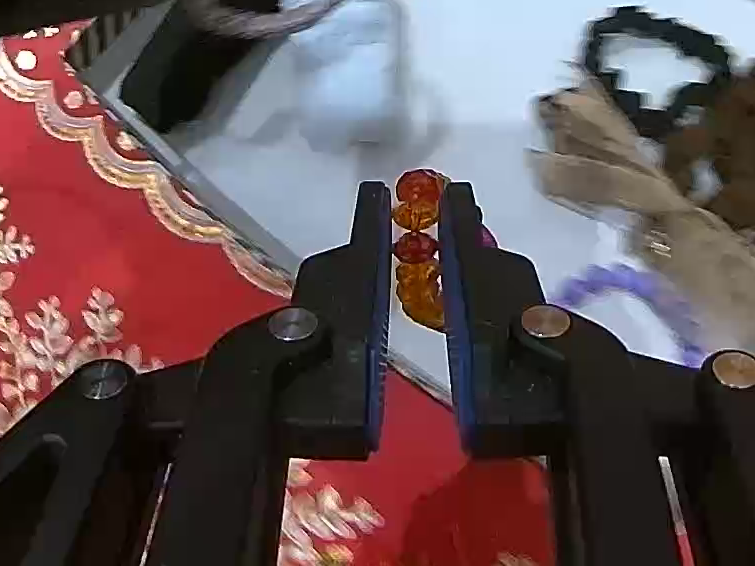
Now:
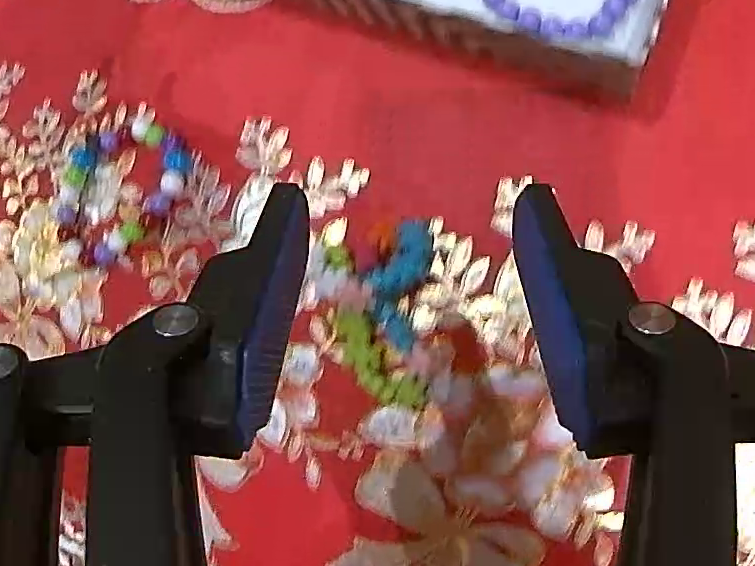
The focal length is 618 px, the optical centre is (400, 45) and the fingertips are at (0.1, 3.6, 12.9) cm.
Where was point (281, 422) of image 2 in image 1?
out of view
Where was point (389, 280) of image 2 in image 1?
out of view
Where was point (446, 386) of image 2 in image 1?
out of view
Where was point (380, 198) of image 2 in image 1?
[387, 542]
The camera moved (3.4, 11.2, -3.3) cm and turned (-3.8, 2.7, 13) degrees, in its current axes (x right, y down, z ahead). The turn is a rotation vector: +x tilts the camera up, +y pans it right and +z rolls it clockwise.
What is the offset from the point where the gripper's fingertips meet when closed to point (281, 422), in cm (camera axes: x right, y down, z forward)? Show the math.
In image 1: out of view, so can't triangulate
Estimated depth ~ 18.7 cm
Right of the camera ~ -4.2 cm
Down from the camera ~ 13.4 cm
From the fingertips = (right, down, depth) - fingertips = (-4.2, 13.4, 18.7) - (0.1, 3.6, 12.9) = (-4.3, 9.8, 5.8) cm
Between the fingers? no
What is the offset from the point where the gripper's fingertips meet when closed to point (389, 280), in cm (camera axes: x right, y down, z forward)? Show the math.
In image 1: out of view, so can't triangulate
Estimated depth ~ 19.7 cm
Right of the camera ~ -0.4 cm
Down from the camera ~ 7.9 cm
From the fingertips = (right, down, depth) - fingertips = (-0.4, 7.9, 19.7) - (0.1, 3.6, 12.9) = (-0.5, 4.3, 6.8) cm
Between the fingers? no
